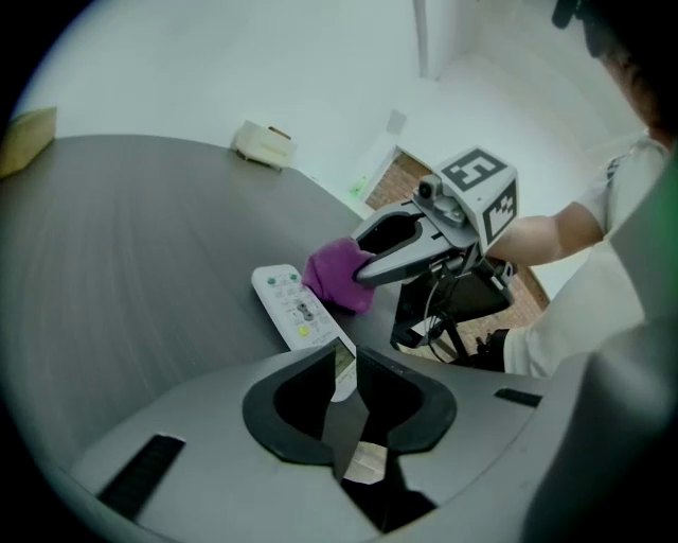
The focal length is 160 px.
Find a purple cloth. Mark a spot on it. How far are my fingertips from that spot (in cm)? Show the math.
Where the fingertips would meet: pixel (353, 342), depth ~ 11.0 cm
Purple cloth: pixel (340, 275), depth ~ 15.9 cm
Ahead = object depth - fingertip depth = 15.9 - 11.0 = 4.9 cm
Right of the fingertips ~ -0.9 cm
Down from the fingertips ~ -4.7 cm
Straight-line distance = sqrt(ahead**2 + right**2 + down**2) = sqrt(4.9**2 + (-0.9)**2 + (-4.7)**2) = 6.8 cm
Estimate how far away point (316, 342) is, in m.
0.128
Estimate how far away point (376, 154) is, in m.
1.337
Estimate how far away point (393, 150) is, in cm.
132.6
